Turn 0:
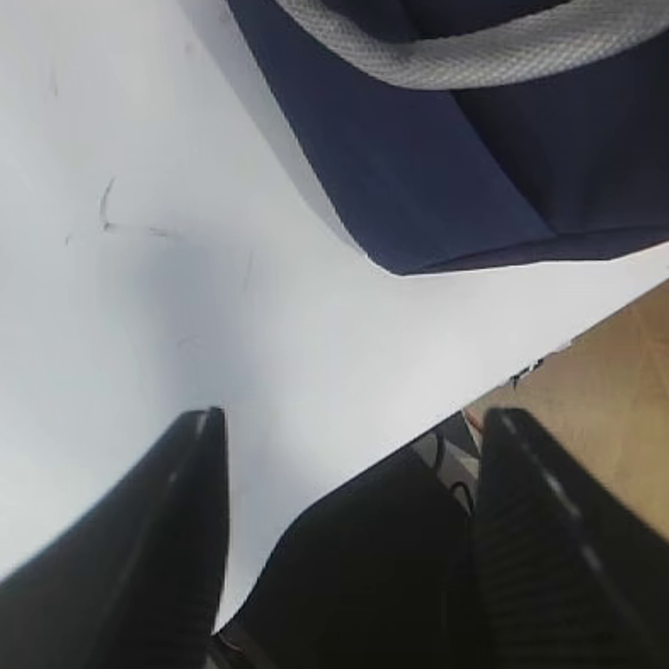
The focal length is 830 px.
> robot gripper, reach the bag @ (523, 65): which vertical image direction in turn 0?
Up
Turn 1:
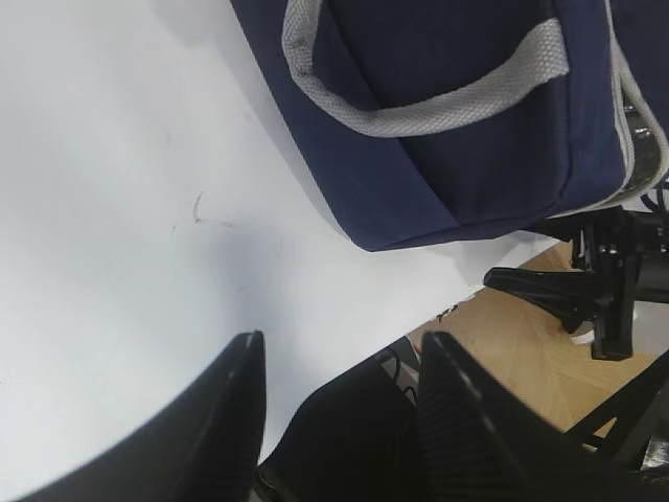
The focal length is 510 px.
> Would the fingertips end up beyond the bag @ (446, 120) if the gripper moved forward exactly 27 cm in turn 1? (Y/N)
Y
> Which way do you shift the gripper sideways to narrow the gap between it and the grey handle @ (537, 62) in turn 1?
Right
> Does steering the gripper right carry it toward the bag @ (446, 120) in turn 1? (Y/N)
Y
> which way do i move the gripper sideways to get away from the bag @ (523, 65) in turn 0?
Left
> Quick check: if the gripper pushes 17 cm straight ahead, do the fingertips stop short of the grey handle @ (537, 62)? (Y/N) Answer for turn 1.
N
